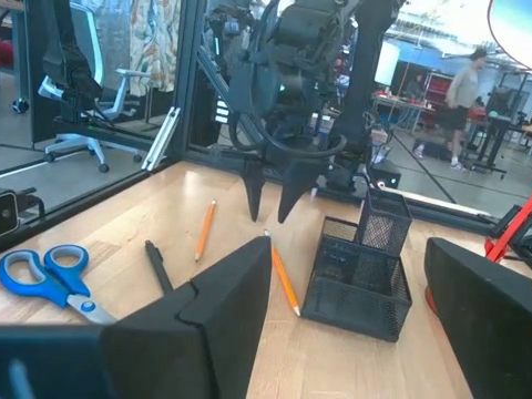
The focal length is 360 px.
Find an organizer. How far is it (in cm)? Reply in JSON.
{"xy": [357, 299], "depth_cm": 38.3}
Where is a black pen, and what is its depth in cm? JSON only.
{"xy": [152, 251], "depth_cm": 43.0}
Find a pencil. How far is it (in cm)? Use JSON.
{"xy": [212, 206], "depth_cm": 59.6}
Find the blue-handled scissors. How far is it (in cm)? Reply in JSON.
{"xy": [59, 286], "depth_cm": 34.1}
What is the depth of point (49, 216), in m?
0.453
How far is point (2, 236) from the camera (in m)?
0.382
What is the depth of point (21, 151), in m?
2.860
